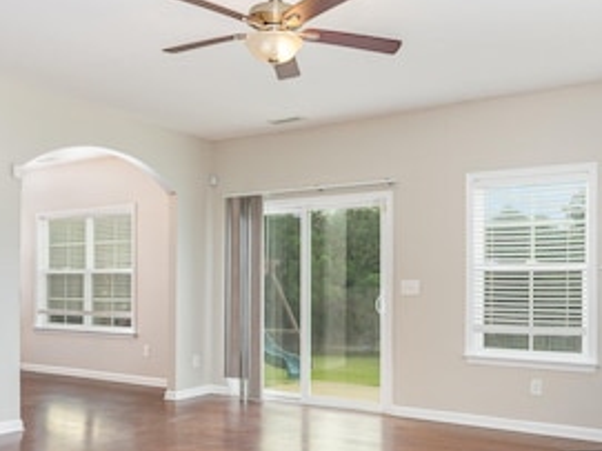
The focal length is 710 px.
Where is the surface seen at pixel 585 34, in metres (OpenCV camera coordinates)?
(1.74, -1.16, 4.52)

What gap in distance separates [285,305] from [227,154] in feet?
5.73

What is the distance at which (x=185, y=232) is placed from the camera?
742 centimetres

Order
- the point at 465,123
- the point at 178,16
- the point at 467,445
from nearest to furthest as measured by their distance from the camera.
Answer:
the point at 178,16
the point at 467,445
the point at 465,123

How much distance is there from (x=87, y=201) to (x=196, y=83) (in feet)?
12.7

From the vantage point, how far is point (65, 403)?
22.4ft

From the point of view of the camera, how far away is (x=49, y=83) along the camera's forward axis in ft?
18.4

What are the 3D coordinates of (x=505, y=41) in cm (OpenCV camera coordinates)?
(128, -115, 463)

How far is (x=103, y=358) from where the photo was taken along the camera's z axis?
8.43 meters

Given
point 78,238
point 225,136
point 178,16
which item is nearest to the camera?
point 178,16

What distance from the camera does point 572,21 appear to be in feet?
14.1

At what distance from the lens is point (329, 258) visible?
22.8ft

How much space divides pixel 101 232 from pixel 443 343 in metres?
4.62

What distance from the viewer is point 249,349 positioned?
7.28 metres

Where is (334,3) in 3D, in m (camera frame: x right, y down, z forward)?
(0.14, -0.92, 3.08)

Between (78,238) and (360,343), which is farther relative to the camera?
(78,238)

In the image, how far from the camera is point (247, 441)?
533 centimetres

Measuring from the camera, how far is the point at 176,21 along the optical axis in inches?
167

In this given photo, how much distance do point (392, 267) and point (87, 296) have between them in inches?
165

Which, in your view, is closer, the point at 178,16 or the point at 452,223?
the point at 178,16

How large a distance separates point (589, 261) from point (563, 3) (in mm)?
2258

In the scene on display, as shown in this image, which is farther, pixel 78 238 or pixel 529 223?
pixel 78 238

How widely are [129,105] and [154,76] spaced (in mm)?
1014
